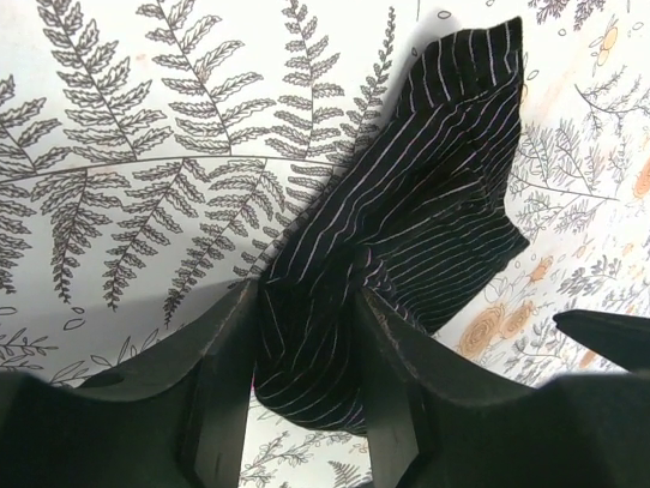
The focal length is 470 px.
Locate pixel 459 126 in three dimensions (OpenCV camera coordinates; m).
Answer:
(0.043, -0.037, 0.150)

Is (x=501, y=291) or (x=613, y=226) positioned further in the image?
(x=613, y=226)

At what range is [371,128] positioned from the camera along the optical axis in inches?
5.90

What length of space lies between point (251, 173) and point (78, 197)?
45 millimetres

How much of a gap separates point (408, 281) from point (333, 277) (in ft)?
0.12

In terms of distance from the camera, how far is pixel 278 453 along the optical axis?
0.21 meters

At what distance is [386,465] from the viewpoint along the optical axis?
91mm

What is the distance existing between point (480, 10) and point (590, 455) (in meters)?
0.15

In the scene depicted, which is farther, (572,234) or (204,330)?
(572,234)

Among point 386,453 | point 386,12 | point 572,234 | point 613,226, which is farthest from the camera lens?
point 613,226

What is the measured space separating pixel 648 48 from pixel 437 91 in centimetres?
16.3

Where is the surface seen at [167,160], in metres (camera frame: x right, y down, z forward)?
(-0.039, -0.021, 0.114)

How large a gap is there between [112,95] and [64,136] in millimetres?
13

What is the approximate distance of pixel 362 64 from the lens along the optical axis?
0.14m

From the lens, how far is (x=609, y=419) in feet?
0.11

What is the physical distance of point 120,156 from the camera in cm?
10.7

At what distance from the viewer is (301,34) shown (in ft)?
0.39

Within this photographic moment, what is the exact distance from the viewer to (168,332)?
5.54 inches

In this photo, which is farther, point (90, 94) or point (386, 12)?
point (386, 12)

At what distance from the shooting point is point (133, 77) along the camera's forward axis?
10.0 centimetres

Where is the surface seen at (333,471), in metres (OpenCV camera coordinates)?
(0.005, 0.124, 0.256)

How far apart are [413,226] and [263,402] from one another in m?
0.07

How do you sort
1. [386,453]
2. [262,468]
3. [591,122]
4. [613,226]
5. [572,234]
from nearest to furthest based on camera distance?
[386,453] → [262,468] → [591,122] → [572,234] → [613,226]
